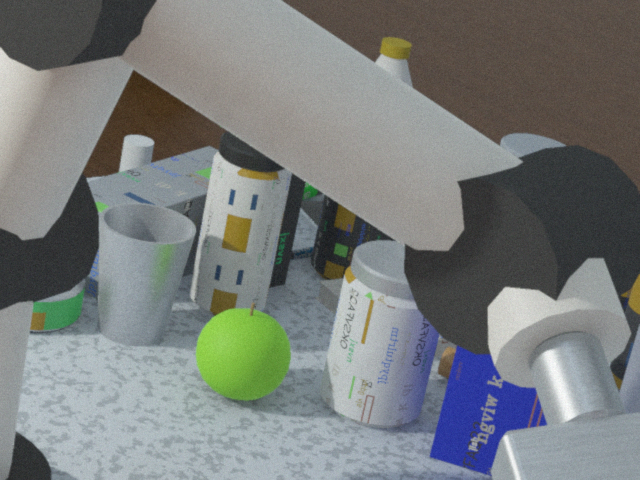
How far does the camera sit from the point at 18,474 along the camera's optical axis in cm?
112.3

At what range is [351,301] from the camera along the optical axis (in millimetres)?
1310

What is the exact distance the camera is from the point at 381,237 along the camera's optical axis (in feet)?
5.068

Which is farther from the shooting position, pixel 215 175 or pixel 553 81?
pixel 553 81

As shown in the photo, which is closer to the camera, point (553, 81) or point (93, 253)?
point (93, 253)

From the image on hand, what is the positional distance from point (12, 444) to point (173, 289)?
293mm

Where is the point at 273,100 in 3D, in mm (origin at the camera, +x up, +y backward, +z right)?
(74, -928, -25)

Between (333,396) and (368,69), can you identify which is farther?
(333,396)

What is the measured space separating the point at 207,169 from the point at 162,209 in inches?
5.98

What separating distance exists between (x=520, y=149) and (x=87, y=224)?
659 millimetres

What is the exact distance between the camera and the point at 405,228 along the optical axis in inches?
37.56

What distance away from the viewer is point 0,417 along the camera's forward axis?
1.081 m

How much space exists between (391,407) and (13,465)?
0.321m

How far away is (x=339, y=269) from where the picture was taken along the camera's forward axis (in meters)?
1.552

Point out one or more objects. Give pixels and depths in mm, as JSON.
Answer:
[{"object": "cup", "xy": [140, 270], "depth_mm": 1349}]

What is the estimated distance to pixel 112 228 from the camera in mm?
1391

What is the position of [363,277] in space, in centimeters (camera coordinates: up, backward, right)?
(-2.8, -130.1, 3.2)

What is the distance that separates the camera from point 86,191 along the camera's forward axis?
1.065m
